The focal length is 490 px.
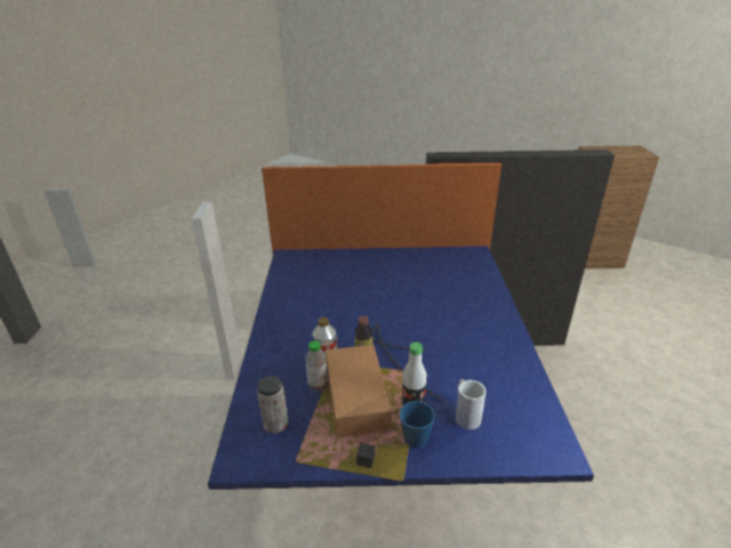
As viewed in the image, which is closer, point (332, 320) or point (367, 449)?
point (367, 449)

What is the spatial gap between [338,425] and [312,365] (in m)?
0.19

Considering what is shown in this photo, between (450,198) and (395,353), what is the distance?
2.484ft

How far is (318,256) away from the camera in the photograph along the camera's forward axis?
2052 millimetres

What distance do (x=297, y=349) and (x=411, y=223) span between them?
78.0cm

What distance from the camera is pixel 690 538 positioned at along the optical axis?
191.6 centimetres

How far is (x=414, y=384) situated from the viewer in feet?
4.05

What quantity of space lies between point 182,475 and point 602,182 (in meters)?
2.35

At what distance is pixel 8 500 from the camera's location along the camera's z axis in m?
2.09

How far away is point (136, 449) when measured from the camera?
2.30 meters

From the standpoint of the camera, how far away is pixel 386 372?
1.46m

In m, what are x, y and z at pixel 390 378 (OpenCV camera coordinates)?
(0.072, 0.304, 1.439)

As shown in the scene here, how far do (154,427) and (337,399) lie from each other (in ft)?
5.05

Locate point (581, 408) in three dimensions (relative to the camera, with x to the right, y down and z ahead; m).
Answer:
(1.086, 0.673, 2.480)

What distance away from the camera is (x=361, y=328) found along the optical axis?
1.44 meters

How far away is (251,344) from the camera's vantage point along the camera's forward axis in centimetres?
158.1

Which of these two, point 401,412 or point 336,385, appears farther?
point 336,385

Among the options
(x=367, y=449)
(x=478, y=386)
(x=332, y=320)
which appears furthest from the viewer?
(x=332, y=320)

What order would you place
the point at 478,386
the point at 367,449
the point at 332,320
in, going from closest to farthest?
the point at 367,449
the point at 478,386
the point at 332,320

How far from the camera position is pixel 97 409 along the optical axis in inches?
98.85

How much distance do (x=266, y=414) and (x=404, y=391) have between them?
13.91 inches

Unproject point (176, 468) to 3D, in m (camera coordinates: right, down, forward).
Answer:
(-0.845, 0.870, 2.209)
